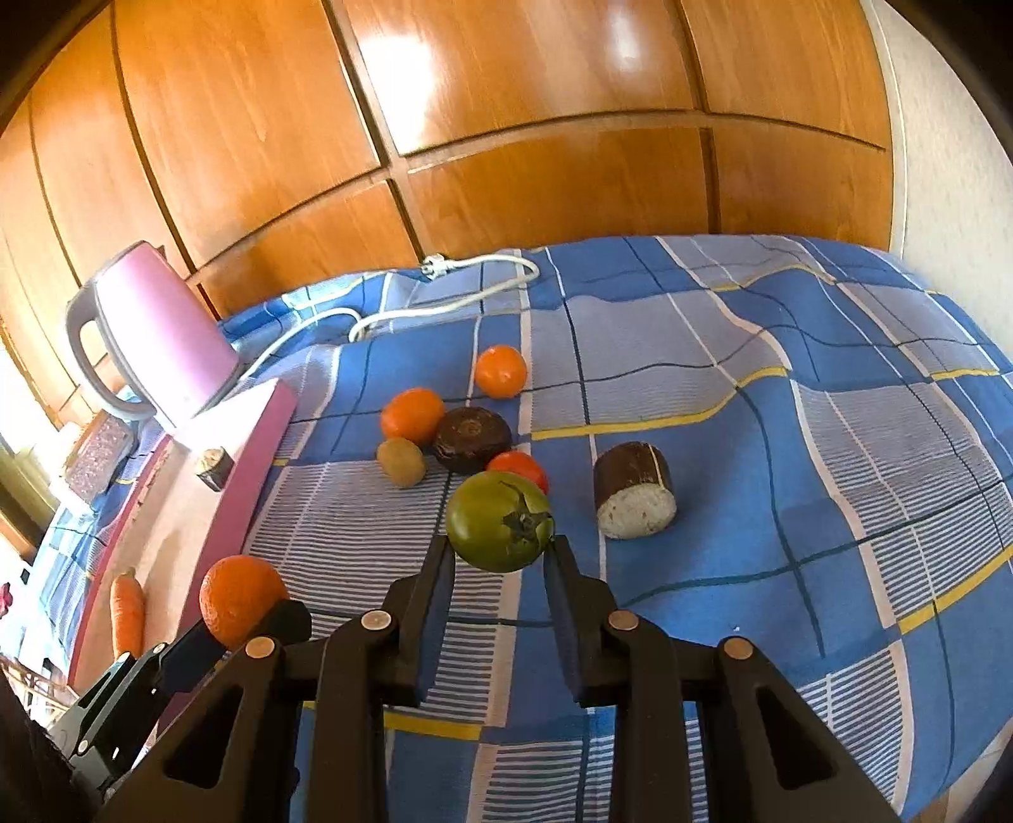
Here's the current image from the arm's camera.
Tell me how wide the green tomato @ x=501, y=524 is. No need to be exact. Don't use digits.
Three centimetres
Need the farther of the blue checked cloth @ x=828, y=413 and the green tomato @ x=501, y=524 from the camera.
The blue checked cloth
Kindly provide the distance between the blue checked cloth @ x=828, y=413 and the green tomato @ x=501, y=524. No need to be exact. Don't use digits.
Twenty-two centimetres
